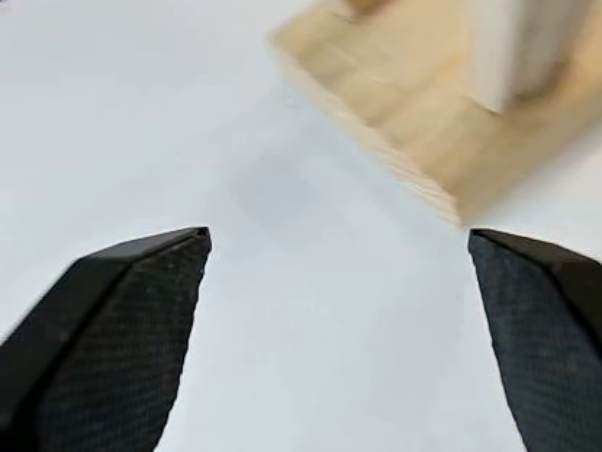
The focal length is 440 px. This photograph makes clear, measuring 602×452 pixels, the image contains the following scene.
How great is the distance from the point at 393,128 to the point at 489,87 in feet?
0.120

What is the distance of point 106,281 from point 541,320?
0.067 m

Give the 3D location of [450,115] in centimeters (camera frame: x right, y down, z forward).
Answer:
(5.6, -4.1, 15.9)

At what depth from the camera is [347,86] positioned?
185 mm

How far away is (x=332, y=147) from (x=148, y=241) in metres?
0.122

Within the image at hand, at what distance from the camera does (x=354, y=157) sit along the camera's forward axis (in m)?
0.186

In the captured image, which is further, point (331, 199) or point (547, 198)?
point (331, 199)

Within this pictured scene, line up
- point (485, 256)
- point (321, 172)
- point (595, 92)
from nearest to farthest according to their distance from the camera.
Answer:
point (485, 256), point (595, 92), point (321, 172)

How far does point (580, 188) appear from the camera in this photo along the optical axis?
14.3 centimetres

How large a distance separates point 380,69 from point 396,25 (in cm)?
2.7

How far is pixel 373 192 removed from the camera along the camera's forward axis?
0.173 metres

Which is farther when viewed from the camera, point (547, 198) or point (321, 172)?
point (321, 172)

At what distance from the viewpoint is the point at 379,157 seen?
0.178m

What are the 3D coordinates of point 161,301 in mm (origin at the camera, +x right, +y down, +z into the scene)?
(-24, 13, 80)

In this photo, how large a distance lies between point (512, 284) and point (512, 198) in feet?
0.281

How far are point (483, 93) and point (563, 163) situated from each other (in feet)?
0.124

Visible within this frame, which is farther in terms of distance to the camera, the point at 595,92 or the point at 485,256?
the point at 595,92

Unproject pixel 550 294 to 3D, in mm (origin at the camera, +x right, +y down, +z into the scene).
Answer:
(37, 10, 64)

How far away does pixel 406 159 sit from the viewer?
6.20 inches

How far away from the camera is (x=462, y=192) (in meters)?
0.145

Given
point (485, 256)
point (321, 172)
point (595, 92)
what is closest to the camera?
point (485, 256)

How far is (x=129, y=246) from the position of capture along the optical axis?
8.2 centimetres

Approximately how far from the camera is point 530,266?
70 millimetres
